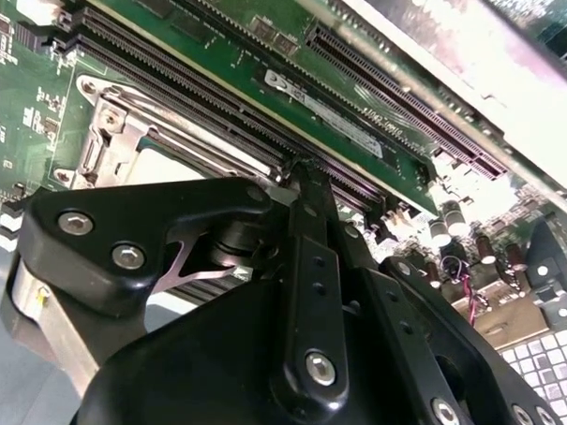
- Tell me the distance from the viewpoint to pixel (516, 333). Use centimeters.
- 17.2 cm
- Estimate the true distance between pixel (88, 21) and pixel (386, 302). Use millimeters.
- 127 mm
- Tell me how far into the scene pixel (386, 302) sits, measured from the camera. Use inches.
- 3.5 in
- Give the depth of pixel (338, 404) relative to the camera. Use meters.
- 0.061 m
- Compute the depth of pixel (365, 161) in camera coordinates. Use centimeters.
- 12.1 cm
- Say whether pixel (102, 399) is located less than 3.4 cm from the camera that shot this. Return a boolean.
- false
